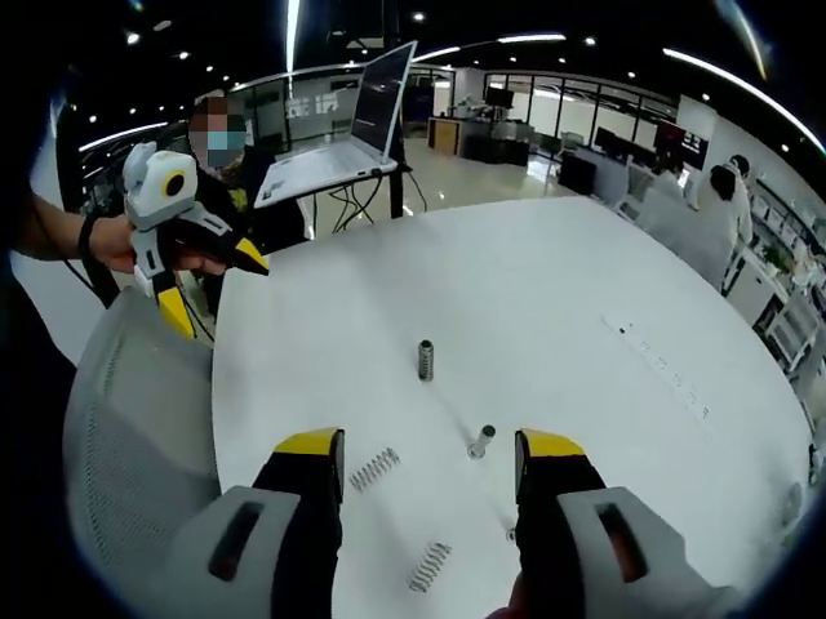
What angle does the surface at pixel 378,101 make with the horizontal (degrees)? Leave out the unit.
78
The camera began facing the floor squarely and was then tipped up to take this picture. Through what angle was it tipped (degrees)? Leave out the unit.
47
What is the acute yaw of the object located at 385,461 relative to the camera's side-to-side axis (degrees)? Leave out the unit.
42
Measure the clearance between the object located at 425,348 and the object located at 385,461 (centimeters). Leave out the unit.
8.8
